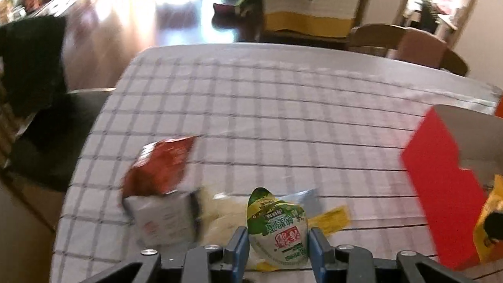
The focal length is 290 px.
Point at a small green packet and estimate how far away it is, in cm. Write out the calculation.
Pixel: (276, 223)
Opposite edges: (276, 197), (278, 267)
Size in pixels = √((278 − 276)² + (267 − 197)²) = 70 px
True size ≈ 3.7 cm
Distance from the camera = focal length × true size / size in pixels = 290 × 3.7 / 70 = 15.3 cm
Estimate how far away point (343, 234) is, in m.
0.329
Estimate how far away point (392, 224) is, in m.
0.347
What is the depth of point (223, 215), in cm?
26.7
